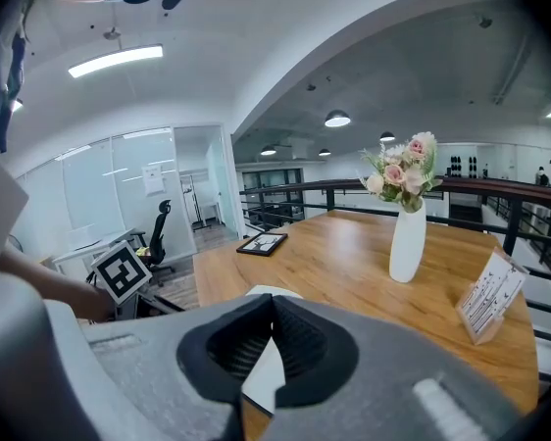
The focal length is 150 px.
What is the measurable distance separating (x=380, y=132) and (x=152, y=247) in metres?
6.55

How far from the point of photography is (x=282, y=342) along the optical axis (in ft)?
0.28

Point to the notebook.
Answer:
(264, 375)

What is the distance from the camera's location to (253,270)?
17.76 inches

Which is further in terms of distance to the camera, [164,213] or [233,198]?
[233,198]

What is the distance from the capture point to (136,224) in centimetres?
196.4

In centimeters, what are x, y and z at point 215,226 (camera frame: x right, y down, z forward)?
(-186.6, 19.6, 437.8)

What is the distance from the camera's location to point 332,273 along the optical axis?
0.39 metres

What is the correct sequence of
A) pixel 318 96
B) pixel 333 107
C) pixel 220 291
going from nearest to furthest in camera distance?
1. pixel 220 291
2. pixel 318 96
3. pixel 333 107

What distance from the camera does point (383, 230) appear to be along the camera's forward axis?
602mm

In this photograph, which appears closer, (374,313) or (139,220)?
(374,313)

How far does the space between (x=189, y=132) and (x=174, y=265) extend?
2.56m

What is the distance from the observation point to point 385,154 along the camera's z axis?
0.815 ft

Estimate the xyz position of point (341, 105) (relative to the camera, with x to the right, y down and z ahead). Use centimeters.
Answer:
(180.3, -309.8, 323.9)

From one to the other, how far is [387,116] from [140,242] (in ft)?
22.25

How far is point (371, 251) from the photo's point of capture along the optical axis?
0.46 metres

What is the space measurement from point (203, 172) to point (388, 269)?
465.9 cm

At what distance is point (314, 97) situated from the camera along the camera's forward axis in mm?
2951
